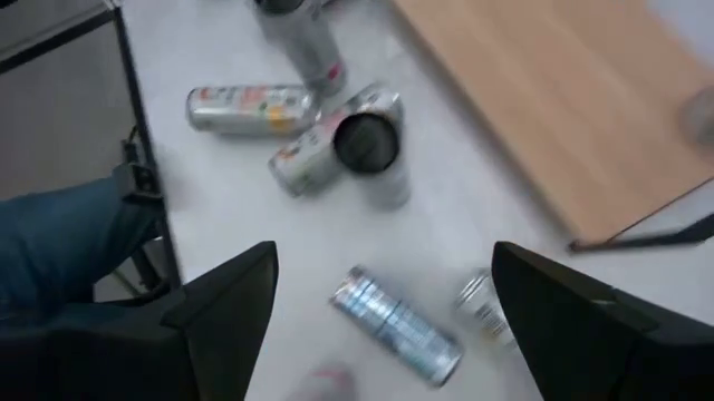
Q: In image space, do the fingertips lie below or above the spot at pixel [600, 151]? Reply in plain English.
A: The fingertips appear below the spot at pixel [600, 151] in the picture.
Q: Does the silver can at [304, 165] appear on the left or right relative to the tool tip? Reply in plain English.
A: Left, judging by the image.
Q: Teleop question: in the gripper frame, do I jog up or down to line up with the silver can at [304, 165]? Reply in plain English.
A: It's down in the gripper's frame.
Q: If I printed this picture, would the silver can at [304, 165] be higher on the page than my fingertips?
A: Yes.
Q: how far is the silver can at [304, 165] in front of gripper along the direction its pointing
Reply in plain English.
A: Around 11 in to go.
